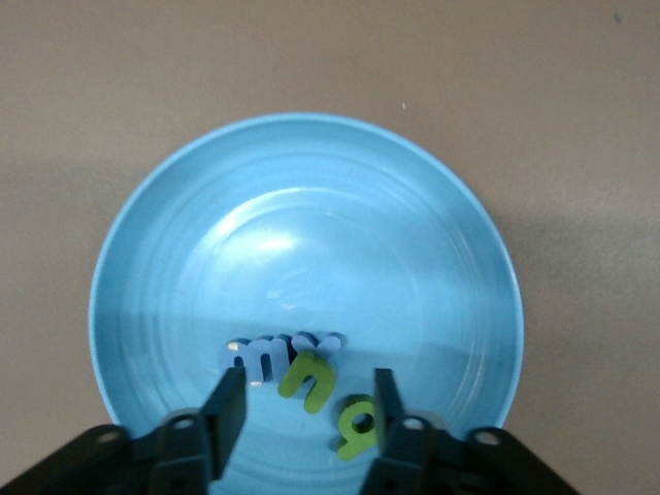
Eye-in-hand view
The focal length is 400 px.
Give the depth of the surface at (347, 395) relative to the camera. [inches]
The camera is separated from the surface at (347, 395) by 8.0 inches.

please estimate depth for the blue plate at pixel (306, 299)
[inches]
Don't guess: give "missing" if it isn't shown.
The depth of the blue plate at pixel (306, 299) is 7.9 inches.

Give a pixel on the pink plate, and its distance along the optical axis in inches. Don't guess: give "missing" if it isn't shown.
missing

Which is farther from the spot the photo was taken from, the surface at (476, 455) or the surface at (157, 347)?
Between the surface at (157, 347) and the surface at (476, 455), the one that lies farther from the camera is the surface at (157, 347).

